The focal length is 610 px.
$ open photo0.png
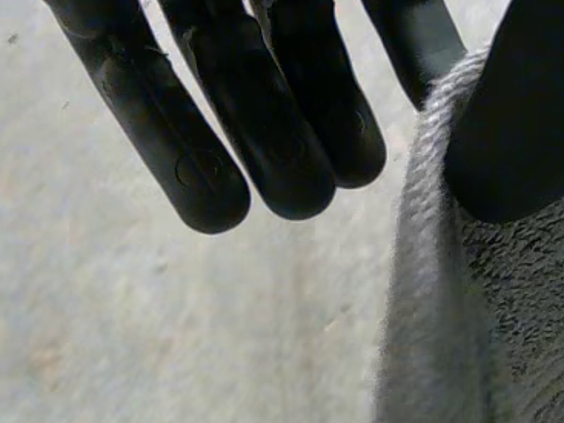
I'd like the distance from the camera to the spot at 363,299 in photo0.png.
73.3 centimetres.

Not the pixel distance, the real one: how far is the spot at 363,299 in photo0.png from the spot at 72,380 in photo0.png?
33.1 centimetres.

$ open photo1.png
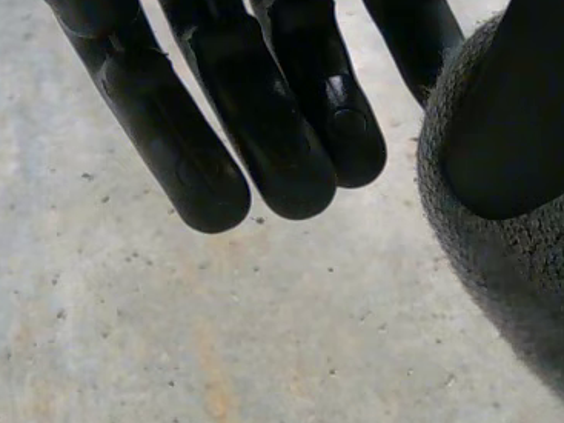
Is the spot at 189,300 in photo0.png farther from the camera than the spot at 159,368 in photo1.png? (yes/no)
Yes.

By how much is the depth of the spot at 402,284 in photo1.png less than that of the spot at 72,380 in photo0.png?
11.2 centimetres.

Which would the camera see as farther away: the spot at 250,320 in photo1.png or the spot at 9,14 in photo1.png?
The spot at 9,14 in photo1.png.

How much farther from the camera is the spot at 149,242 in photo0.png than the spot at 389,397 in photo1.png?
19.8 centimetres.

